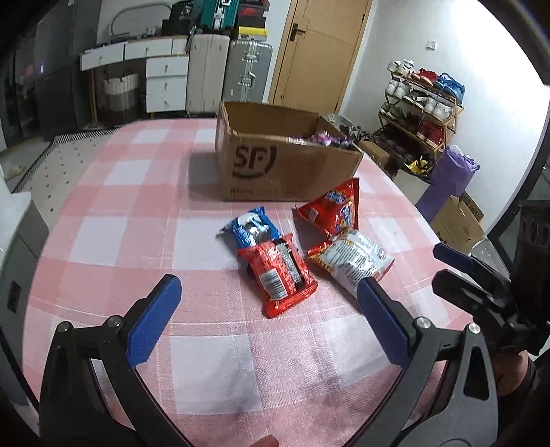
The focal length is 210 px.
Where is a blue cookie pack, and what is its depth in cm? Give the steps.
Location: (253, 227)
Edges: (235, 238), (270, 221)
Apparent size = √((270 - 235)² + (238 - 221)²) = 39 px
Actual size ≈ 4.8 cm
Depth = focal length · actual size / apparent size = 210 · 4.8 / 39 = 25.8 cm
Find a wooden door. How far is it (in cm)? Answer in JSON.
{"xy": [323, 52], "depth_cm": 189.1}
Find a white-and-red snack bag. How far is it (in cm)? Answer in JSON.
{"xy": [354, 260], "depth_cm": 22.7}
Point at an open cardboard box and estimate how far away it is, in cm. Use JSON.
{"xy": [289, 165], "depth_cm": 28.8}
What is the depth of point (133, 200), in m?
0.282
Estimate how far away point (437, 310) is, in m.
0.226
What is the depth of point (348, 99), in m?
2.454
